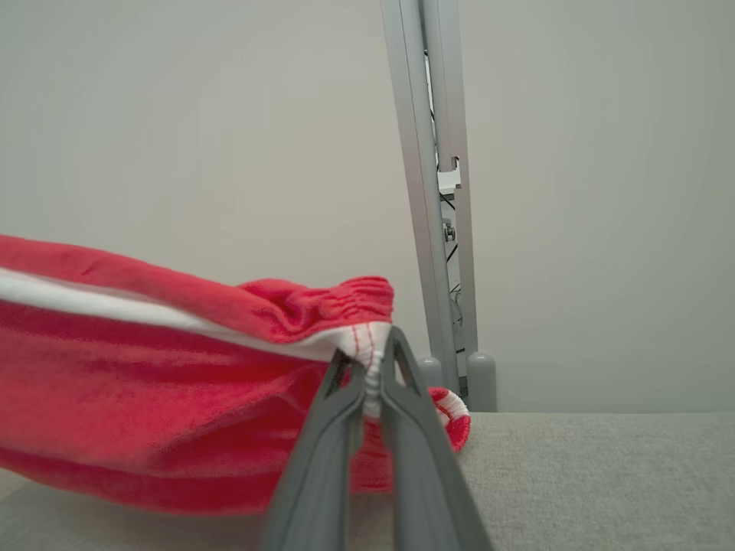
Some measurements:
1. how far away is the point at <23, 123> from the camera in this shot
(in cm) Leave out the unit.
49.6
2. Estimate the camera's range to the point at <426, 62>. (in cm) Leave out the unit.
36.5
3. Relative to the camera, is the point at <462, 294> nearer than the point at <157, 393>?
Nope
